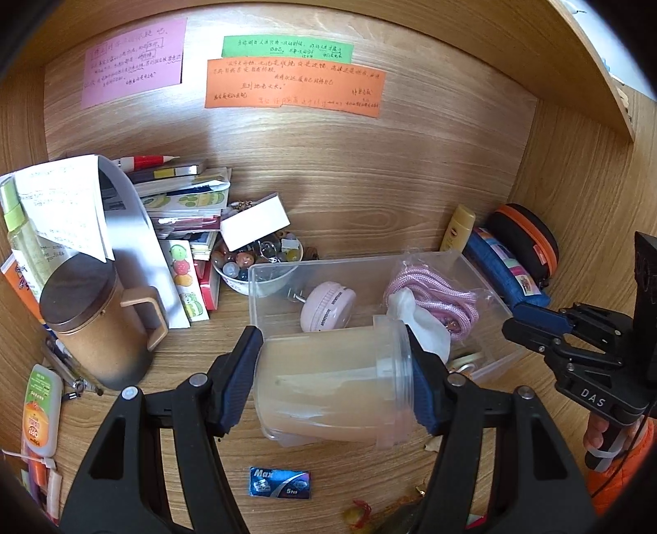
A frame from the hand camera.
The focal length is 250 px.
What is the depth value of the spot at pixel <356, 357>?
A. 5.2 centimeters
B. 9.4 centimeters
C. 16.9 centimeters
B.
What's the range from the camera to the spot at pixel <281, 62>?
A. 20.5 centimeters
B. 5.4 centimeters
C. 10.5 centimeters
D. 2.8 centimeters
A.
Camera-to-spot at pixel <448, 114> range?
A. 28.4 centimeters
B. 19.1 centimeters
A.
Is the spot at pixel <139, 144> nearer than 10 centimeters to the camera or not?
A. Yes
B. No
B.
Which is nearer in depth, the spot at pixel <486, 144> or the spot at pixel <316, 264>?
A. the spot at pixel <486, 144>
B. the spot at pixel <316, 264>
B.
